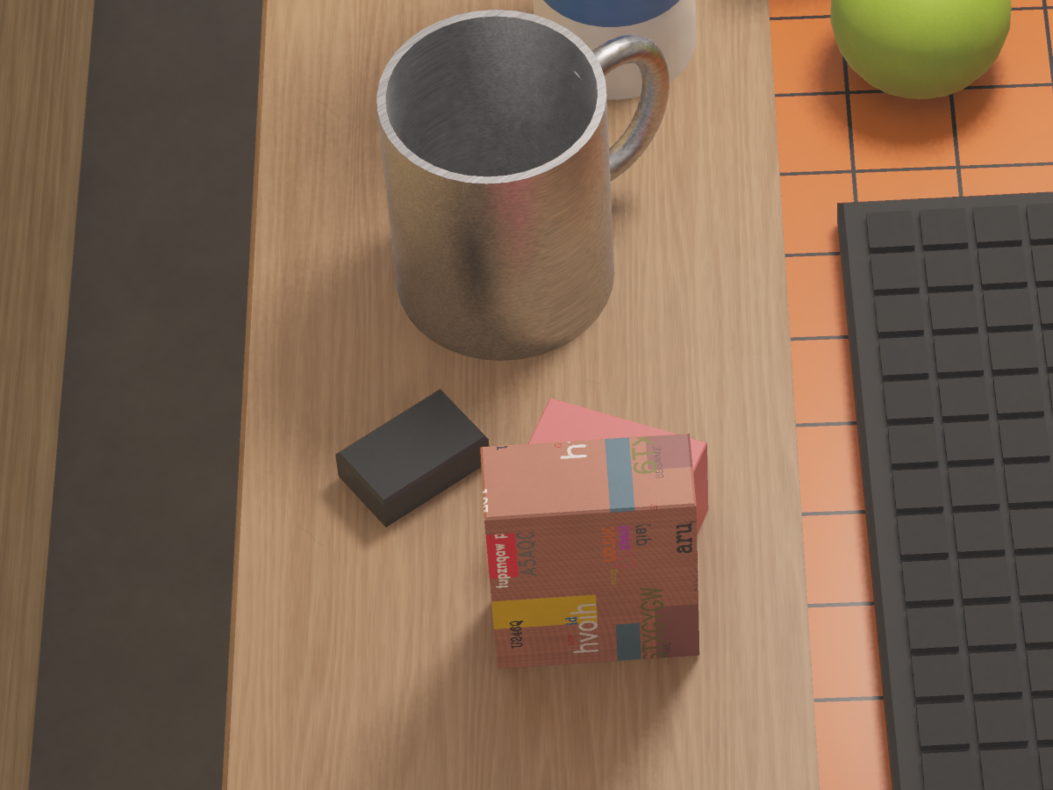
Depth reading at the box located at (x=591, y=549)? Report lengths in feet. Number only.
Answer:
4.6
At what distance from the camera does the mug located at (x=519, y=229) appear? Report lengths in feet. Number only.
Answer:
4.8
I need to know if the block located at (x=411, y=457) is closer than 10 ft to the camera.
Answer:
Yes.
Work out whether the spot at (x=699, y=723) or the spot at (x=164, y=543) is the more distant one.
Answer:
spot at (x=164, y=543)
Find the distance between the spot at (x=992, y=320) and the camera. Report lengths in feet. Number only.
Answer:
5.0
